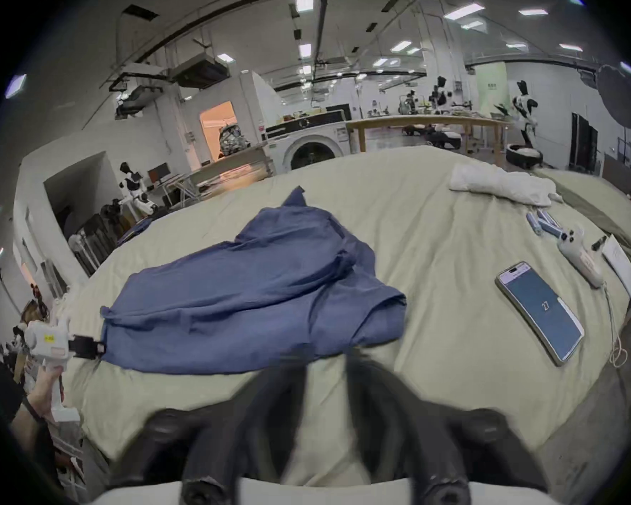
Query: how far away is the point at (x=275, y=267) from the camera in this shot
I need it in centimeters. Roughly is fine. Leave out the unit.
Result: 34
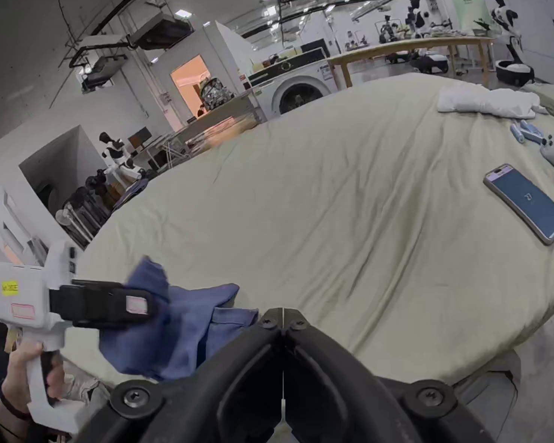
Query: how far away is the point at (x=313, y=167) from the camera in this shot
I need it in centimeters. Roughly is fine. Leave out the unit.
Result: 46
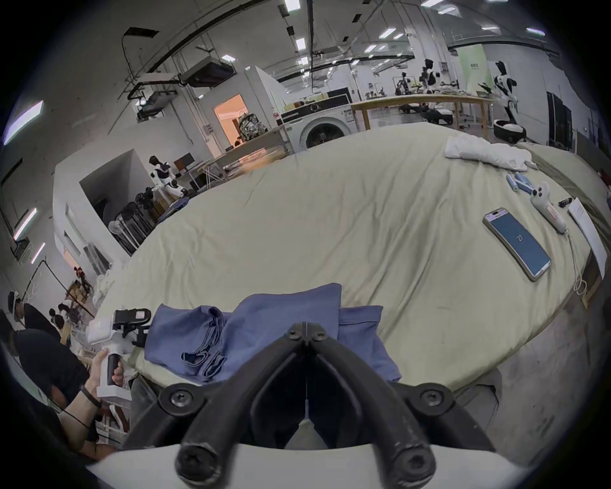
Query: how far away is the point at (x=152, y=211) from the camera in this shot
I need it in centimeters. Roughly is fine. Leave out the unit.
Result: 363
